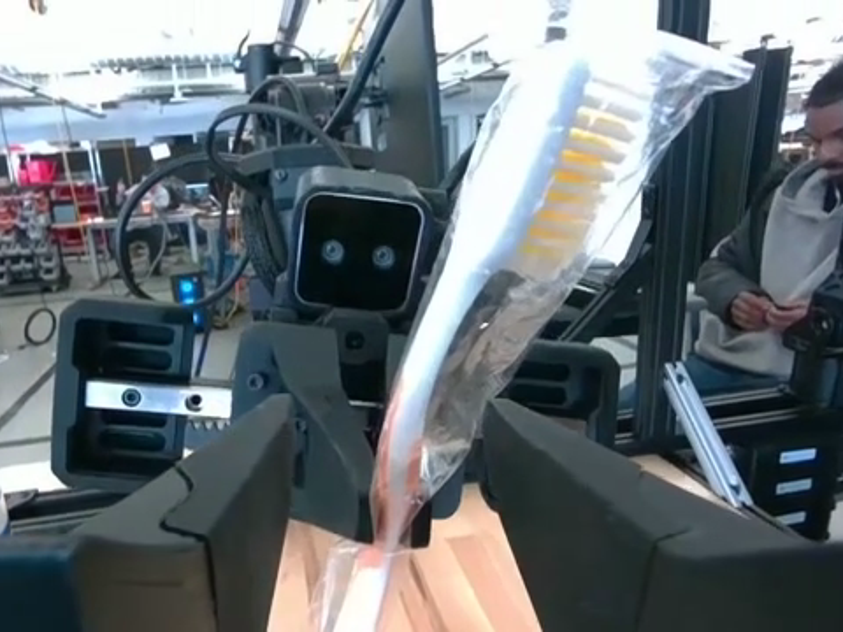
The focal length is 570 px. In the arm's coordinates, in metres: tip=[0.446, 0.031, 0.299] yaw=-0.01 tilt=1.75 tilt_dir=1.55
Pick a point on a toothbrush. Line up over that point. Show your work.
Toothbrush: at (534, 234)
Where the gripper would land: (391, 420)
Offset right in the image ≈ 0.027 m
Offset up in the image ≈ -0.008 m (measured in the arm's xy plane; from this camera angle, the point appears above the landing spot)
Image right, in the arm's axes = (cos(yaw), sin(yaw)) = (cos(-0.01), sin(-0.01)) = (1.000, -0.010)
Image up, in the arm's axes = (-sin(yaw), cos(yaw)) = (0.010, 1.000)
Move = offset right × image right + offset up × image up = 0.027 × (1.000, -0.010) + (-0.008) × (0.010, 1.000) = (0.027, -0.008) m
Target = tip + move = (0.446, 0.031) + (0.027, -0.008) = (0.473, 0.023) m
Length of the move = √(0.027² + (-0.008)²) = 0.028 m
Lined up before the move (within 0.02 m)? 0.028 ≥ 0.02, so no
